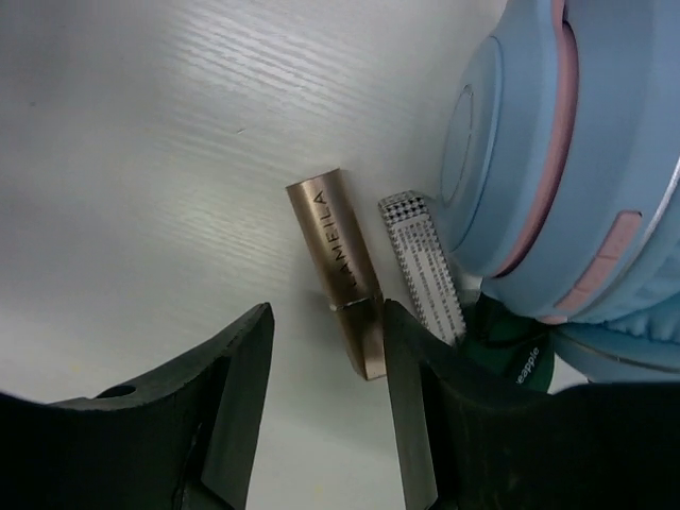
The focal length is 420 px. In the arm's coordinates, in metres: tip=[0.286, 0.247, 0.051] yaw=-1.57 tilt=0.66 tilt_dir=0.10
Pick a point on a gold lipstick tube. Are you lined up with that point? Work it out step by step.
Gold lipstick tube: at (336, 254)
Going straight down, the gripper lands at: (330, 303)
Error right in the picture: about 0.002 m
Error up in the picture: about 0.019 m
Picture right, in the arm's axes = (cos(yaw), sin(yaw)) = (cos(-1.57), sin(-1.57)) = (0.001, -1.000)
Picture up, in the arm's axes = (-sin(yaw), cos(yaw)) = (1.000, 0.001)
Move = error right * picture right + error up * picture up = 0.002 * (0.001, -1.000) + 0.019 * (1.000, 0.001) = (0.019, -0.002) m
Goal = tip + move = (0.286, 0.247) + (0.019, -0.002) = (0.305, 0.245) m
Distance to move = sqrt(0.019^2 + (-0.002)^2) = 0.019 m
Lined up (within 0.02 m)? 0.019 < 0.02, so yes
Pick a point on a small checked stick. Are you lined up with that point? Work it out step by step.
Small checked stick: at (423, 266)
Going straight down, the gripper lands at: (330, 303)
Error right in the picture: about 0.035 m
Error up in the picture: about 0.012 m
Picture right, in the arm's axes = (cos(yaw), sin(yaw)) = (cos(-1.57), sin(-1.57)) = (0.001, -1.000)
Picture up, in the arm's axes = (-sin(yaw), cos(yaw)) = (1.000, 0.001)
Move = error right * picture right + error up * picture up = 0.035 * (0.001, -1.000) + 0.012 * (1.000, 0.001) = (0.012, -0.035) m
Goal = tip + move = (0.286, 0.247) + (0.012, -0.035) = (0.298, 0.212) m
Distance to move = sqrt(0.012^2 + (-0.035)^2) = 0.037 m
Lined up (within 0.02 m)? 0.037 >= 0.02, so no
